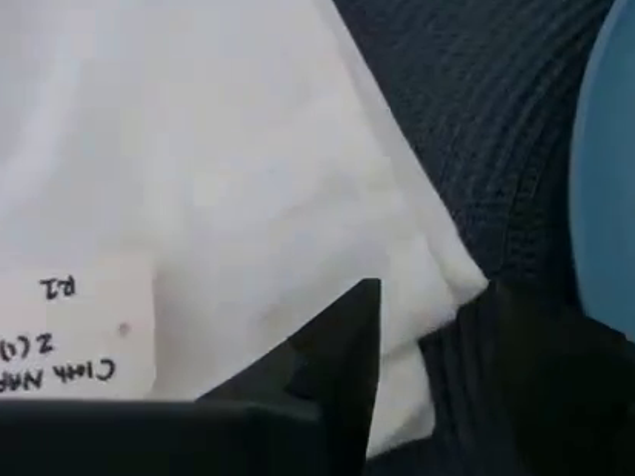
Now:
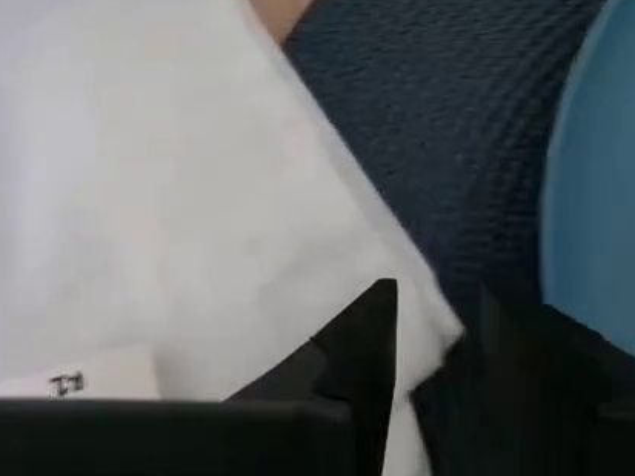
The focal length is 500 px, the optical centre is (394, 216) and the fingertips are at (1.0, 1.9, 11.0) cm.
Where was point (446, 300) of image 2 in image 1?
[465, 248]
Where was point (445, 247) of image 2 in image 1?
[467, 196]
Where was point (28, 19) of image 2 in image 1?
out of view
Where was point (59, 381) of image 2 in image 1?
[48, 284]
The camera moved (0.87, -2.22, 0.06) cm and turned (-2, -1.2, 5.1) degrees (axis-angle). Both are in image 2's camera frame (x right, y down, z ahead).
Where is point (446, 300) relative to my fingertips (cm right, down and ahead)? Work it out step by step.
Match in image 1: (465, 248)
Lens distortion: small
Without the rotation = (465, 248) rotated by (2, 1.2, -5.1) degrees = (477, 224)
Disparity in y = 224 − 300 = -76 px
Pixels from centre = 224 − 216 = 8 px
Depth = (focal length × move down − pixels from centre × move ahead) / disparity = (500 × (-2.22) − 8 × 0.06) / (-76) = (-1110 − 0.48) / (-76) = -1110.48 / (-76) = 14.6 cm
Right of the camera = (x − centre x) × depth / focal length = (446 − 394) × 14.6 / 500 = 1.5 cm
Down from the camera = (y − centre y) × depth / focal length = (300 − 216) × 14.6 / 500 = 2.5 cm
From the fingertips = (right, down, depth) − fingertips = (1.5, 2.5, 14.6) − (1.0, 1.9, 11.0) = (0.5, 0.6, 3.6) cm
Between the fingers? no
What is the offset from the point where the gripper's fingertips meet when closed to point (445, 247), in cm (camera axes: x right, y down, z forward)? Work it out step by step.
Match in image 1: (467, 196)
Lens distortion: small
Without the rotation = (467, 196) rotated by (2, 1.2, -5.1) degrees = (475, 171)
Disparity in y = 171 − 247 = -76 px
Pixels from centre = 171 − 216 = -45 px
Depth = (focal length × move down − pixels from centre × move ahead) / disparity = (500 × (-2.22) − (-45) × 0.06) / (-76) = (-1110 − (-2.7)) / (-76) = -1107.3 / (-76) = 14.6 cm
Right of the camera = (x − centre x) × depth / focal length = (445 − 394) × 14.6 / 500 = 1.5 cm
Down from the camera = (y − centre y) × depth / focal length = (247 − 216) × 14.6 / 500 = 0.9 cm
From the fingertips = (right, down, depth) − fingertips = (1.5, 0.9, 14.6) − (1.0, 1.9, 11.0) = (0.5, -1.0, 3.6) cm
Between the fingers? no
